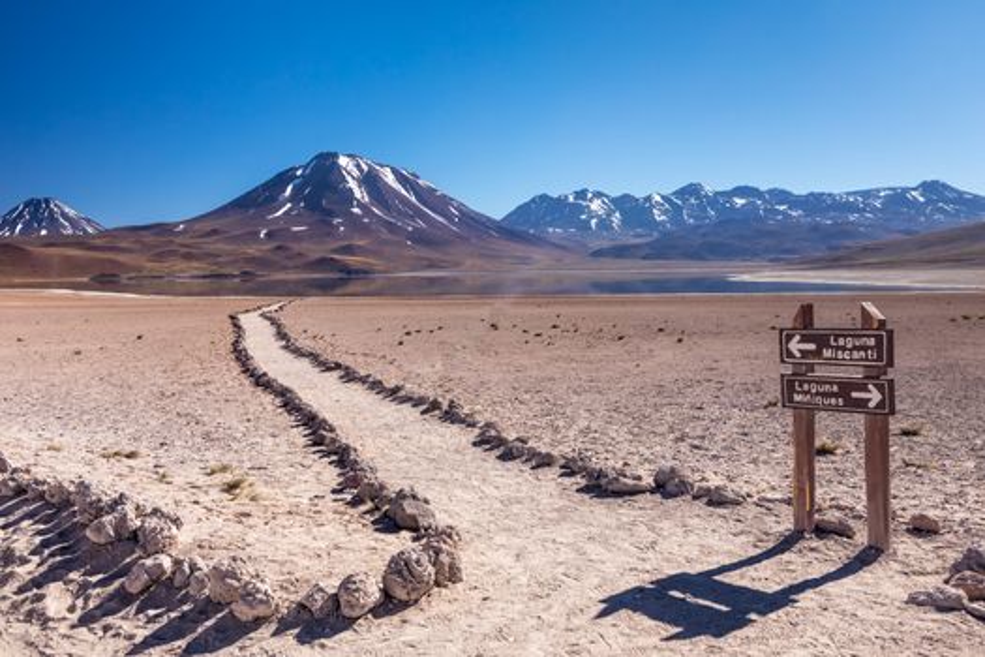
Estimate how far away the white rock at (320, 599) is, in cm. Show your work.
Edge pixels: (298, 602), (337, 602)
True span ~ 27.3 cm
Span in pixels = 337 - 298 = 39 px
Focal length ~ 860 px
Depth = focal length * true span / span in pixels = 860 * 27.3 / 39 = 602.0 cm
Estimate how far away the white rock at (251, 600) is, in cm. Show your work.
Edge pixels: (230, 605), (279, 605)
True span ~ 34.2 cm
Span in pixels = 279 - 230 = 49 px
Depth = focal length * true span / span in pixels = 860 * 34.2 / 49 = 600.2 cm
